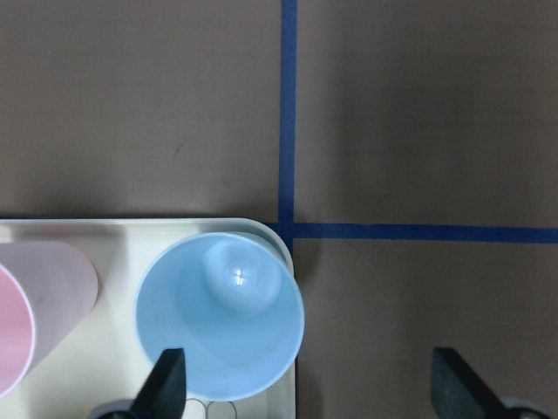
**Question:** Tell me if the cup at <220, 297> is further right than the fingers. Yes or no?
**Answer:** No.

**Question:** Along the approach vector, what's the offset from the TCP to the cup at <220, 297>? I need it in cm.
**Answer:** 10.3

